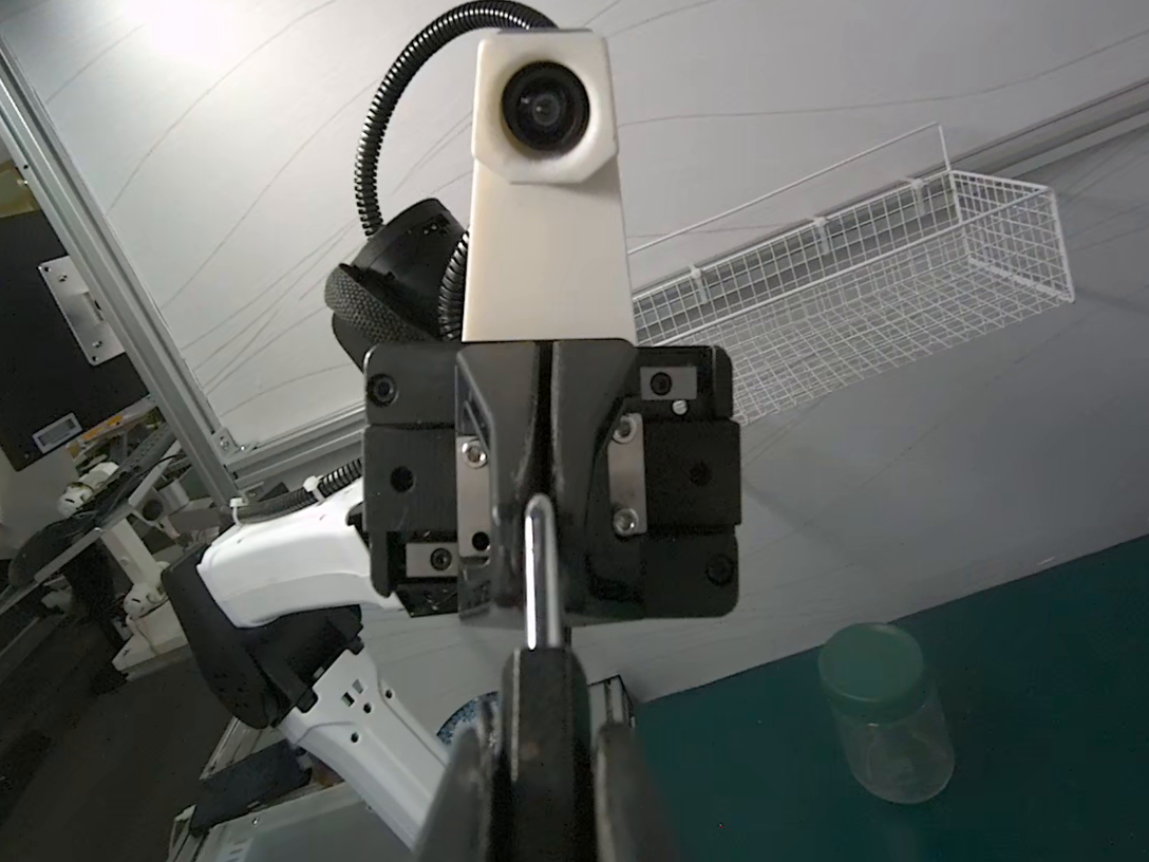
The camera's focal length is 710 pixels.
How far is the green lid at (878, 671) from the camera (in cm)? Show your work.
Physical size ≈ 7.9 cm
Edges: (822, 687), (923, 659)
Size in the image = √((923 - 822)² + (687 - 659)²) = 105 px
Depth = focal length · physical size / size in the image = 710 · 7.9 / 105 = 53.4 cm
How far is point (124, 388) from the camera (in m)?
0.814
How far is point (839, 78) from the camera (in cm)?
63.4
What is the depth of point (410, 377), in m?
0.187
